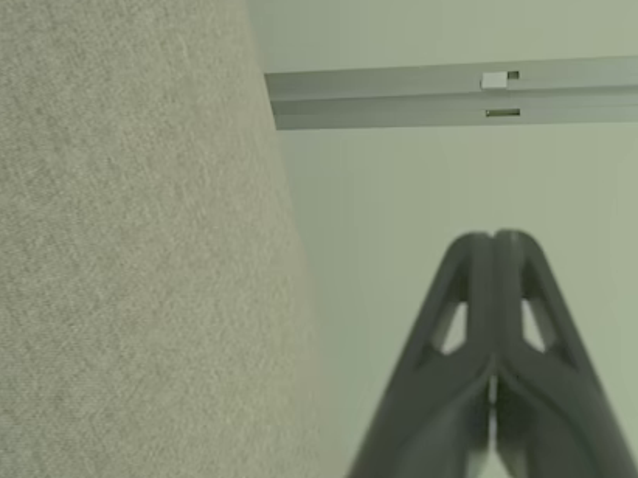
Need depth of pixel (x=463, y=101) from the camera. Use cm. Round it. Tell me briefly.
Along the camera's viewing axis, pixel (x=463, y=101) is 73 cm out.
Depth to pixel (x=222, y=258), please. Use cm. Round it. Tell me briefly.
The z-distance from the camera to pixel (x=222, y=258) is 35 cm.
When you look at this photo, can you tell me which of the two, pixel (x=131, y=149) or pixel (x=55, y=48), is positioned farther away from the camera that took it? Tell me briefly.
For pixel (x=131, y=149) versus pixel (x=55, y=48), the deeper object is pixel (x=131, y=149).
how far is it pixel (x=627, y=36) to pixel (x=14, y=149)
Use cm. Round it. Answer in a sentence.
The real-world distance between pixel (x=627, y=36) and pixel (x=14, y=149) is approximately 58 cm.
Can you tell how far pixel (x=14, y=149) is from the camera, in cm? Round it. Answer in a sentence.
The distance from the camera to pixel (x=14, y=149) comes out to 23 cm.
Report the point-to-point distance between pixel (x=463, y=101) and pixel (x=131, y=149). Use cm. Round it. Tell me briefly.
The distance from pixel (x=463, y=101) to pixel (x=131, y=149) is 50 cm.
